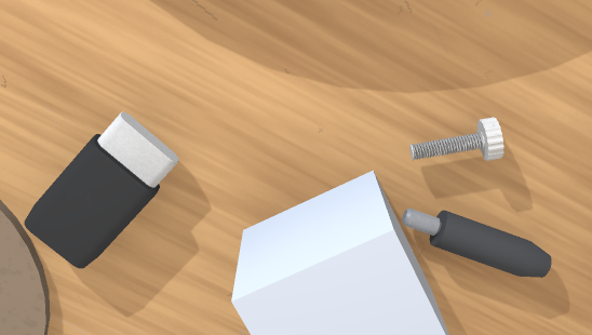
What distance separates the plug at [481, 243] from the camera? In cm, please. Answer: The camera is 20.5 centimeters from the plug at [481, 243].
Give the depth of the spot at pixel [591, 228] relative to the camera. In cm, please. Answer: It's 21.6 centimeters away.
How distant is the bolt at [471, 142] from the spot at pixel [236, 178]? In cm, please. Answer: My estimate is 7.0 centimeters.
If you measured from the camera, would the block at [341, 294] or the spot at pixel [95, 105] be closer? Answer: Pretty sure it's the block at [341, 294].
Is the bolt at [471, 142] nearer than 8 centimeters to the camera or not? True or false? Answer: false
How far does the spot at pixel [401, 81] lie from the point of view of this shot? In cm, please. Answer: That's 20.1 centimeters.
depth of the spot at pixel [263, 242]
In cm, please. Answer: 19.8 centimeters or so.
